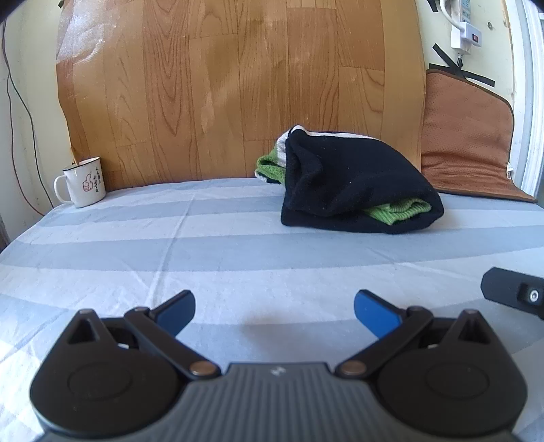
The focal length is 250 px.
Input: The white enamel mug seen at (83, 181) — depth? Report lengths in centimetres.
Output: 38.0 cm
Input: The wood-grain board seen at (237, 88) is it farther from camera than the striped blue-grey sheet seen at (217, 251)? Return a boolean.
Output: true
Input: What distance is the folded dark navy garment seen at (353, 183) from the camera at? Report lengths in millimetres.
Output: 255 mm
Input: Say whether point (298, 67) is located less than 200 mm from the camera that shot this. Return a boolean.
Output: false
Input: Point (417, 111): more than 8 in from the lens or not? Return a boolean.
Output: true
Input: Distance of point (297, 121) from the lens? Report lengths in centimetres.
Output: 43.2 cm
